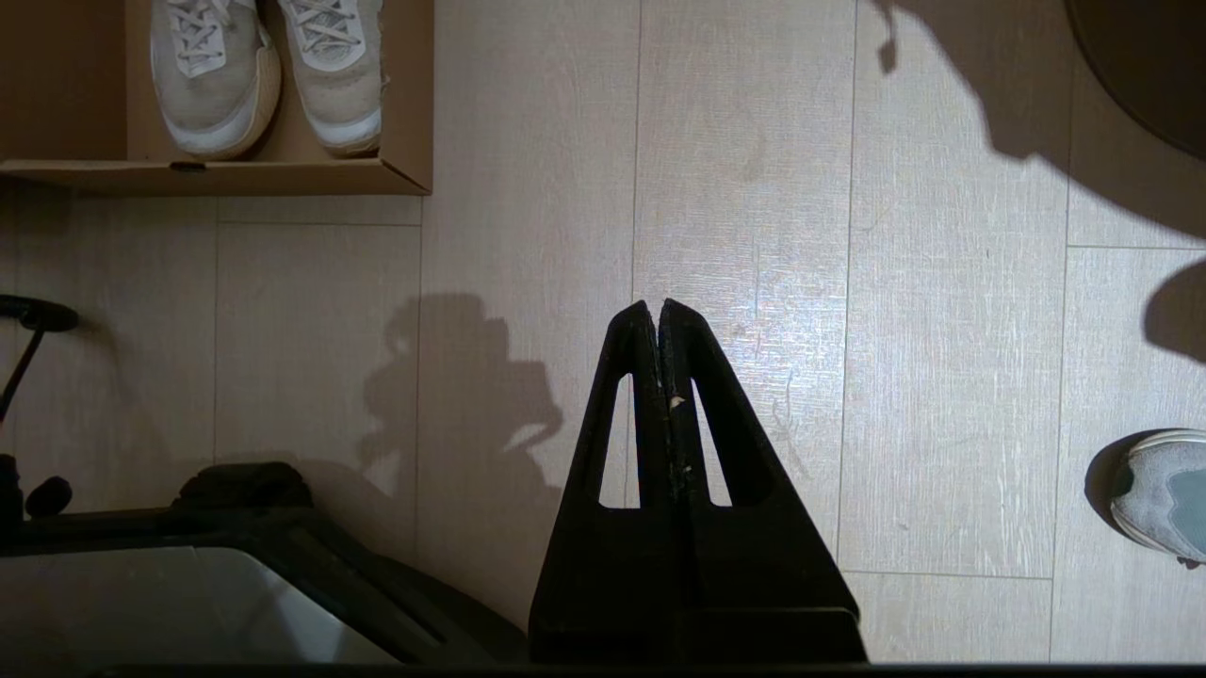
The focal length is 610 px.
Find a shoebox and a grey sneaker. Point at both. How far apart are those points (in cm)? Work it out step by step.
Shoebox: pixel (86, 139), depth ≈ 55.4 cm
Grey sneaker: pixel (1157, 507), depth ≈ 51.7 cm
Offset in the image plane ≈ 100.6 cm
Depth offset = 55.4 - 51.7 = 3.7 cm
Total distance = √(offset in the image plane² + depth offset²) = √(100.6² + 3.7²) = 100.7 cm
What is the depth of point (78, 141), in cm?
54.8
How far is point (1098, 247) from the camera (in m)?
0.56
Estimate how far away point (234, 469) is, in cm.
53.3
